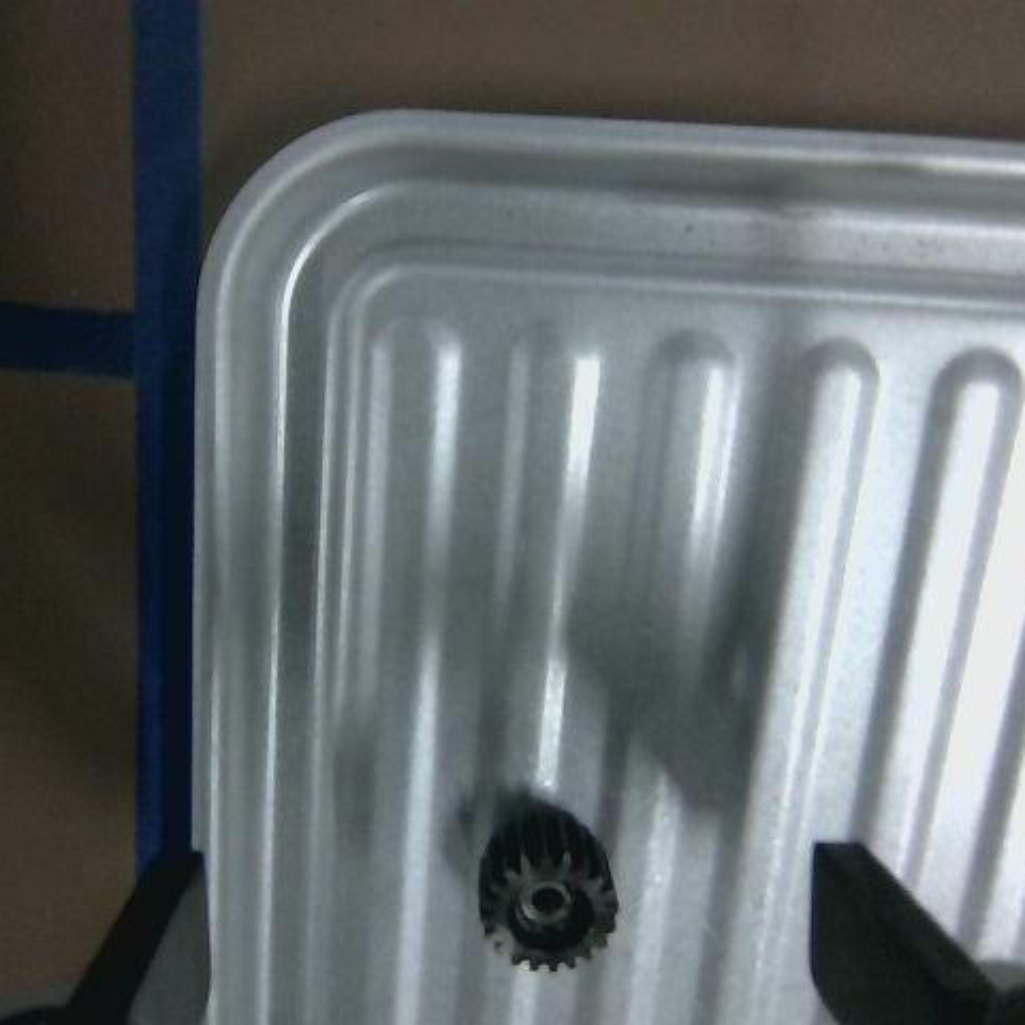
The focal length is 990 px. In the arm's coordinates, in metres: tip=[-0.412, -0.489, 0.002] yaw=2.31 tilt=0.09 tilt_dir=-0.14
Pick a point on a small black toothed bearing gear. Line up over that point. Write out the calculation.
Small black toothed bearing gear: at (545, 887)
Spot straight below the gripper: (502, 870)
Error right in the image ~ 0.007 m
Error up in the image ~ -0.001 m
Image right, in the arm's axes = (cos(yaw), sin(yaw)) = (cos(2.31), sin(2.31)) = (-0.674, 0.739)
Image up, in the arm's axes = (-sin(yaw), cos(yaw)) = (-0.739, -0.674)
Move = error right * image right + error up * image up = 0.007 * (-0.674, 0.739) + (-0.001) * (-0.739, -0.674) = (-0.004, 0.006) m
Goal = tip + move = (-0.412, -0.489) + (-0.004, 0.006) = (-0.416, -0.483) m
Distance to move = sqrt((-0.004)**2 + 0.006**2) = 0.007 m
Lined up to begin with (within 0.02 m)? 0.007 < 0.02, so yes
